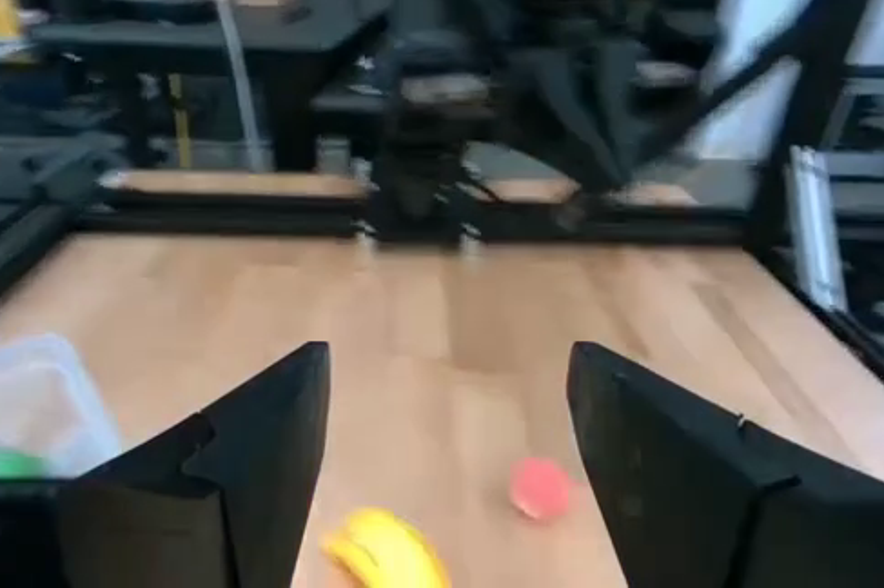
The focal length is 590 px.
Calculate the gripper-frame translation, excluding approach, that aligns the gripper with the banana at (385, 548). Roughly is fine.

Roughly 0.02 m left and 0.17 m down.

Estimate the camera's range to the banana at (385, 548). Roughly is fine.

0.28 m from the camera.

